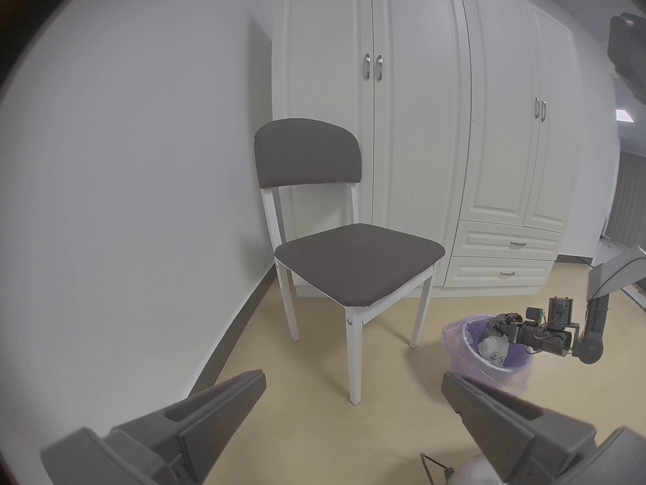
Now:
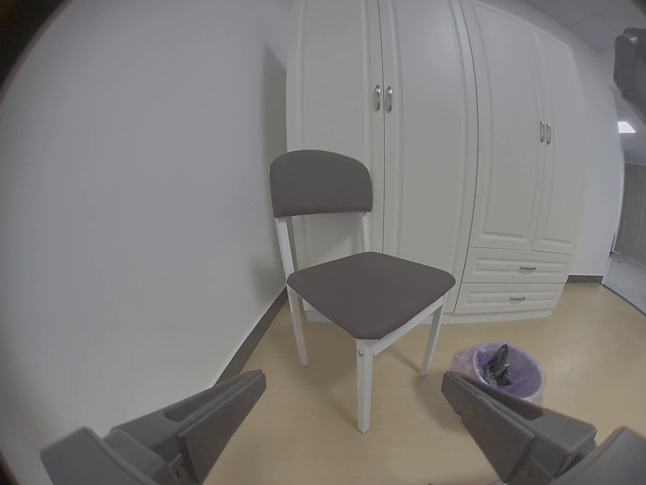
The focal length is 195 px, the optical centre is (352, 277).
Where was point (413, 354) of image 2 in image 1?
[403, 327]
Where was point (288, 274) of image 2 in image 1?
[275, 246]
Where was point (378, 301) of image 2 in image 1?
[366, 270]
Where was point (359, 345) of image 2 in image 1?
[348, 313]
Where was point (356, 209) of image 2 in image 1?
[344, 179]
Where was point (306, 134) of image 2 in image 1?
[292, 103]
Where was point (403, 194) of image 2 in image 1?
[393, 165]
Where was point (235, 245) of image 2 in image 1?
[221, 220]
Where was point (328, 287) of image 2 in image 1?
[316, 257]
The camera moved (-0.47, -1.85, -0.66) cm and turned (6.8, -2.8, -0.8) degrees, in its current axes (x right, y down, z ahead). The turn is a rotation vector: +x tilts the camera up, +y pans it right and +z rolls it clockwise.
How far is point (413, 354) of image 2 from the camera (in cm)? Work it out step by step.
In image 1: (403, 327)
Lens distortion: small
Corrected for the turn = (403, 327) rotated by (-6.8, 2.8, 0.8) degrees = (415, 354)
Disparity in x = 415 − 413 = 2 px, too small to triangulate
Estimated depth ≈ 82.6 cm
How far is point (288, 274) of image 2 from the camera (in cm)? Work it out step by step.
In image 1: (275, 246)
Lens distortion: small
Corrected for the turn = (275, 246) rotated by (-6.8, 2.8, 0.8) degrees = (287, 269)
Disparity in y = 269 − 274 = -5 px, too small to triangulate
Estimated depth ≈ 59.2 cm
